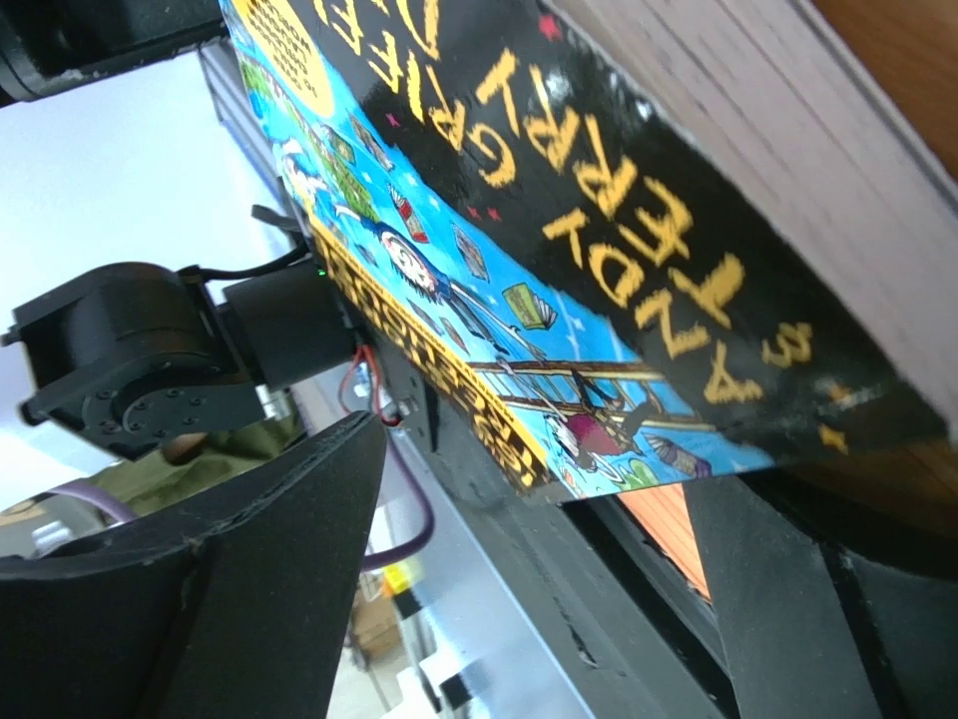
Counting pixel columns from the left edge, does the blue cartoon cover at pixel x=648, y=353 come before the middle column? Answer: no
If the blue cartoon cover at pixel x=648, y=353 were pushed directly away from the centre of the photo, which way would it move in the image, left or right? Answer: right
